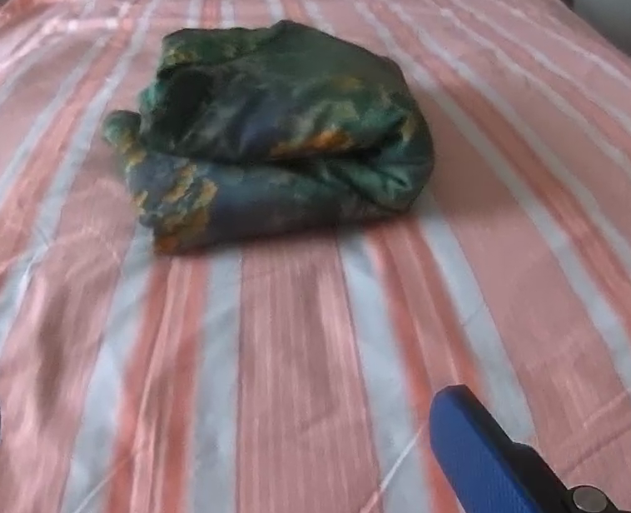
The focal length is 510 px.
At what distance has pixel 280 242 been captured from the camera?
41.4cm

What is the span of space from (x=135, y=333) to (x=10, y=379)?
0.332ft

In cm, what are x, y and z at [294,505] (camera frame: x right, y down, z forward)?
(-0.7, 13.2, 25.2)

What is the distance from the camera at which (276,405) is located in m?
0.299

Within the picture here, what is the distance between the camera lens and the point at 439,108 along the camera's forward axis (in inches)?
25.04

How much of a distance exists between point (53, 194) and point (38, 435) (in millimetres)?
295

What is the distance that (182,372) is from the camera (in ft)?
1.039

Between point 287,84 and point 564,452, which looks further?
point 287,84

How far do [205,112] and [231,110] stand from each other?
0.071ft

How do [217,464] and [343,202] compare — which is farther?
[343,202]

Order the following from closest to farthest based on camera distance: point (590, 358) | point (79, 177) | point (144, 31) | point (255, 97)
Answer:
point (590, 358)
point (255, 97)
point (79, 177)
point (144, 31)

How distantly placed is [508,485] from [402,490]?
0.649 ft

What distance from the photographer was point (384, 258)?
400 mm

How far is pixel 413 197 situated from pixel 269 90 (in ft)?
0.477

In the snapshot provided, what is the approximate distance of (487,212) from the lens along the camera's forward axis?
455mm

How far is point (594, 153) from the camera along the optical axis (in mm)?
558

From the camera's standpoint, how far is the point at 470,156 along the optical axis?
536 millimetres

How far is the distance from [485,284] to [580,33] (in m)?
0.891

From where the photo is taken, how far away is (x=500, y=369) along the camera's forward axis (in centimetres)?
32.0

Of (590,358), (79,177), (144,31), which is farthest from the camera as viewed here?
(144,31)

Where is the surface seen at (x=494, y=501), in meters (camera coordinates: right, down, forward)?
(0.034, 0.044, 0.082)

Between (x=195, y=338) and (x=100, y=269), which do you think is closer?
(x=195, y=338)

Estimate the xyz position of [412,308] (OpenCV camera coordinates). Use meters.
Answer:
(0.070, 0.037, 0.361)
